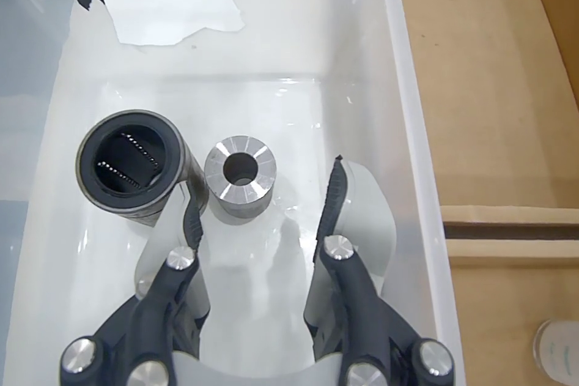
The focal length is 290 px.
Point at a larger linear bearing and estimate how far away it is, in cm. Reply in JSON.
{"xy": [130, 167], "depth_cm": 16.7}
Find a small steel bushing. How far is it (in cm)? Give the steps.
Pixel: (242, 174)
Edges: (205, 176), (276, 176)
Size in pixels = 276 − 205 = 71 px
True size ≈ 3.7 cm
Depth = focal length × true size ÷ size in pixels = 290 × 3.7 ÷ 71 = 15.1 cm
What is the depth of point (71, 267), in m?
0.189
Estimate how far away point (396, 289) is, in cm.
12.0
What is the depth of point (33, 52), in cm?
16.5
